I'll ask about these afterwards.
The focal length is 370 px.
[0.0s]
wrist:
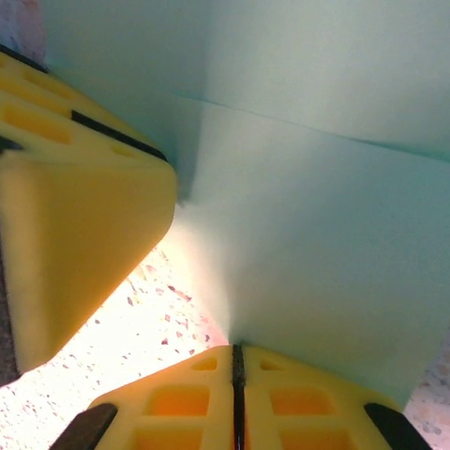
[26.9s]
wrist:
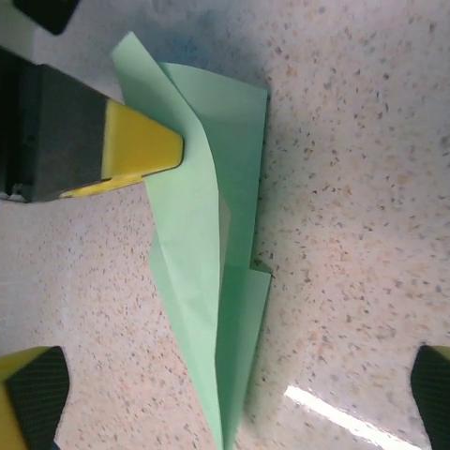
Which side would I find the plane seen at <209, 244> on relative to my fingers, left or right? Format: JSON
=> {"result": "left"}
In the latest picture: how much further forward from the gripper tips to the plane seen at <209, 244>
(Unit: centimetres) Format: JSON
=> {"result_cm": 7.7}
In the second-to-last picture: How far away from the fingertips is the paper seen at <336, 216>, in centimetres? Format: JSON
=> {"result_cm": 4.7}
